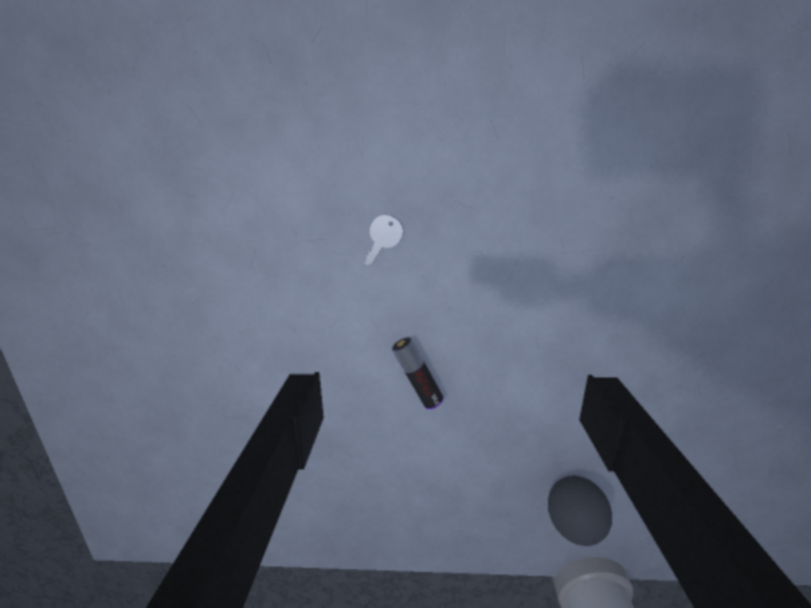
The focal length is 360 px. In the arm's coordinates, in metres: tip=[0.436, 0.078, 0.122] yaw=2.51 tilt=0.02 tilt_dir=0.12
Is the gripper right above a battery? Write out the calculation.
Battery: at (418, 372)
Going straight down, the gripper lands at: (440, 242)
Gap right in the image ≈ -0.017 m
Gap up in the image ≈ -0.115 m
Image right, in the arm's axes = (cos(yaw), sin(yaw)) = (cos(2.51), sin(2.51)) = (-0.807, 0.590)
Image up, in the arm's axes = (-sin(yaw), cos(yaw)) = (-0.590, -0.807)
Move = gap right * image right + gap up * image up = -0.017 * (-0.807, 0.590) + (-0.115) * (-0.590, -0.807) = (0.082, 0.083) m
Target = tip + move = (0.436, 0.078) + (0.082, 0.083) = (0.518, 0.161) m
Length of the move = sqrt(0.082^2 + 0.083^2) = 0.117 m
Lined up (within 0.02 m)? 0.117 >= 0.02, so no
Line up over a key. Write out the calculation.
Key: at (384, 235)
Going straight down, the gripper lands at: (440, 242)
Gap right in the image ≈ -0.046 m
Gap up in the image ≈ 0.006 m
Image right, in the arm's axes = (cos(yaw), sin(yaw)) = (cos(2.51), sin(2.51)) = (-0.807, 0.590)
Image up, in the arm's axes = (-sin(yaw), cos(yaw)) = (-0.590, -0.807)
Move = gap right * image right + gap up * image up = -0.046 * (-0.807, 0.590) + 0.006 * (-0.590, -0.807) = (0.034, -0.032) m
Target = tip + move = (0.436, 0.078) + (0.034, -0.032) = (0.470, 0.046) m
Length of the move = sqrt(0.034^2 + (-0.032)^2) = 0.047 m
Lined up before the move (within 0.02 m)? 0.047 >= 0.02, so no
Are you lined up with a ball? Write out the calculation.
Ball: at (579, 510)
Going straight down, the gripper lands at: (440, 242)
Gap right in the image ≈ 0.138 m
Gap up in the image ≈ -0.247 m
Image right, in the arm's axes = (cos(yaw), sin(yaw)) = (cos(2.51), sin(2.51)) = (-0.807, 0.590)
Image up, in the arm's axes = (-sin(yaw), cos(yaw)) = (-0.590, -0.807)
Move = gap right * image right + gap up * image up = 0.138 * (-0.807, 0.590) + (-0.247) * (-0.590, -0.807) = (0.034, 0.281) m
Target = tip + move = (0.436, 0.078) + (0.034, 0.281) = (0.470, 0.359) m
Length of the move = sqrt(0.034^2 + 0.281^2) = 0.283 m
Lined up (within 0.02 m)? 0.283 >= 0.02, so no
